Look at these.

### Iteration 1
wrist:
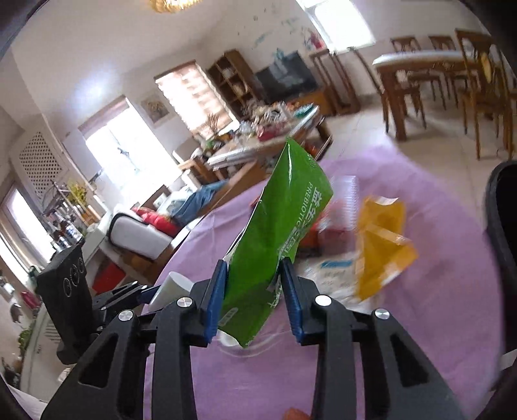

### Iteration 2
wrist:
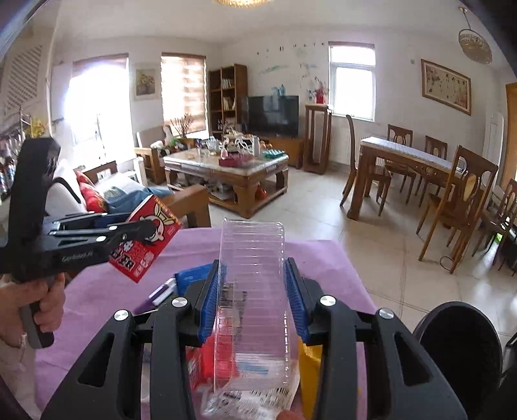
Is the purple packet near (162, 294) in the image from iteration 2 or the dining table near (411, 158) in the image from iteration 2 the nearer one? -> the purple packet
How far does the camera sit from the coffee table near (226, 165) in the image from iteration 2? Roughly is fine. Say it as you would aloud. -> six feet
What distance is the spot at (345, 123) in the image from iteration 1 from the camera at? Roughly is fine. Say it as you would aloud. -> seven feet
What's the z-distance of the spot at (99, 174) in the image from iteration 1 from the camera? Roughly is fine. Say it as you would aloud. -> eight feet
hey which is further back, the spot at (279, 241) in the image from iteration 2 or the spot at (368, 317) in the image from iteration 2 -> the spot at (279, 241) in the image from iteration 2
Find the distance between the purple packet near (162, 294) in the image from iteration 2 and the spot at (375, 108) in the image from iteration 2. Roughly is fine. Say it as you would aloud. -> eleven feet
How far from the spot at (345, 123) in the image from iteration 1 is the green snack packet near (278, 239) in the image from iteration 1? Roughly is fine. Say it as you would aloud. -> nine feet
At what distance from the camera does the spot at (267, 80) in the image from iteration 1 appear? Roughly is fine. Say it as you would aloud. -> ten feet
